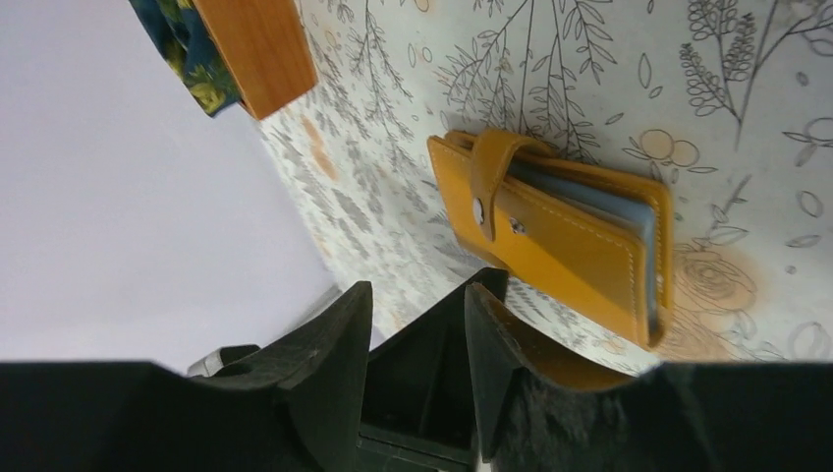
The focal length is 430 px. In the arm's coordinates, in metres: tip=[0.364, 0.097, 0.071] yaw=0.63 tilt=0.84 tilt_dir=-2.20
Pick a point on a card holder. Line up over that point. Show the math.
Card holder: pixel (562, 220)
Where the gripper would land: (487, 232)
Error right in the picture ≈ 0.020 m
Error up in the picture ≈ 0.025 m
Picture right, in the arm's axes = (cos(yaw), sin(yaw)) = (cos(0.63), sin(0.63)) = (0.808, 0.589)
Picture up, in the arm's axes = (-sin(yaw), cos(yaw)) = (-0.589, 0.808)
Move = error right × picture right + error up × picture up = 0.020 × (0.808, 0.589) + 0.025 × (-0.589, 0.808) = (0.001, 0.032) m
Goal = tip + move = (0.364, 0.097) + (0.001, 0.032) = (0.365, 0.129) m
Distance to move = √(0.001² + 0.032²) = 0.032 m
Lined up before the move (within 0.02 m)? 0.032 ≥ 0.02, so no
